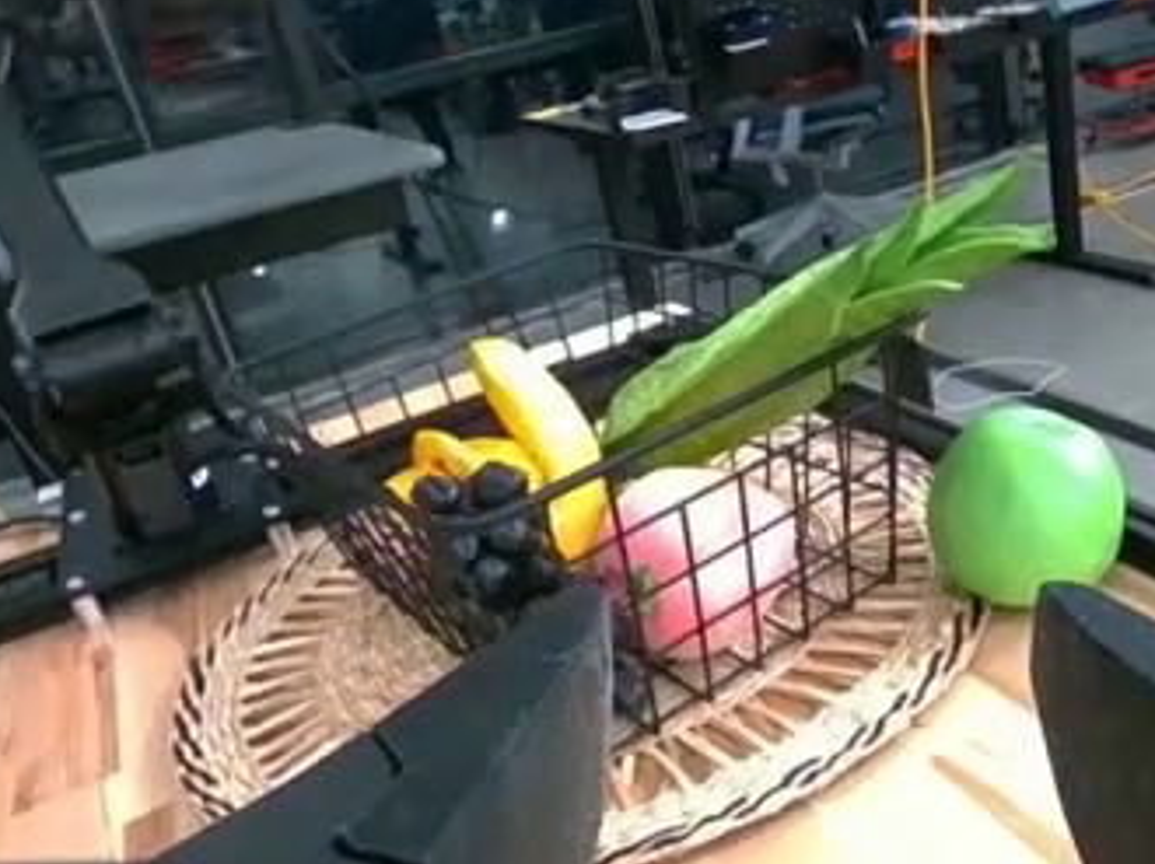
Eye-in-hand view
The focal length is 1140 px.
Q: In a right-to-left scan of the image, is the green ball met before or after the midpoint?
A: before
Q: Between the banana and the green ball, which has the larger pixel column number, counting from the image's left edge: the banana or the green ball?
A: the green ball
